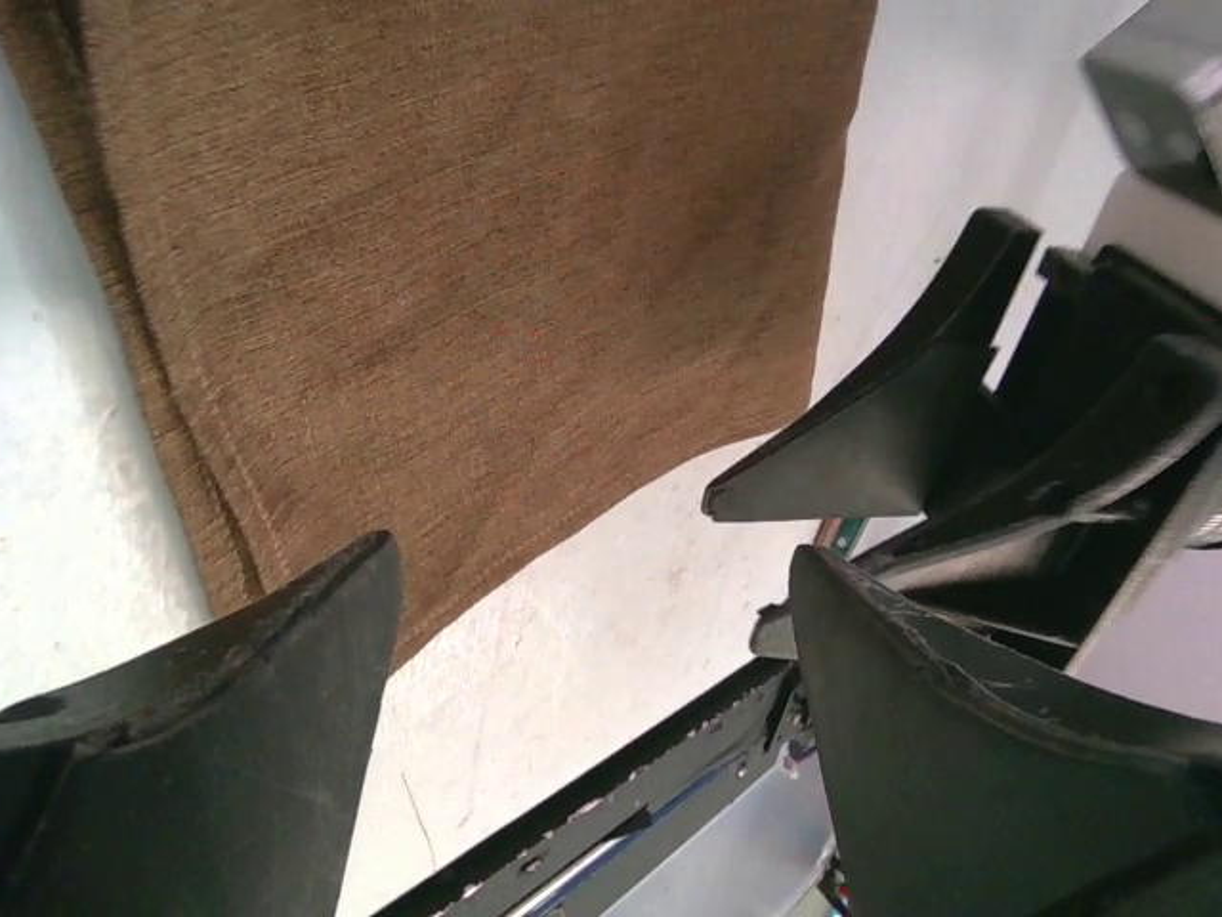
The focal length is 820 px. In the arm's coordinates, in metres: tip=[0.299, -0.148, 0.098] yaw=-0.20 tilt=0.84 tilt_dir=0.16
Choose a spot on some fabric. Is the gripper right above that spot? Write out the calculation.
Fabric: pixel (451, 214)
Where the gripper would land: (340, 396)
Error right in the picture ≈ 0.038 m
Error up in the picture ≈ 0.035 m
Picture right, in the arm's axes = (cos(yaw), sin(yaw)) = (cos(-0.20), sin(-0.20)) = (0.980, -0.199)
Picture up, in the arm's axes = (-sin(yaw), cos(yaw)) = (0.199, 0.980)
Move = error right × picture right + error up × picture up = 0.038 × (0.980, -0.199) + 0.035 × (0.199, 0.980) = (0.044, 0.027) m
New position = tip + move = (0.299, -0.148) + (0.044, 0.027) = (0.343, -0.121) m
Distance to move = √(0.044² + 0.027²) = 0.052 m
Lined up (within 0.02 m)? 0.052 ≥ 0.02, so no
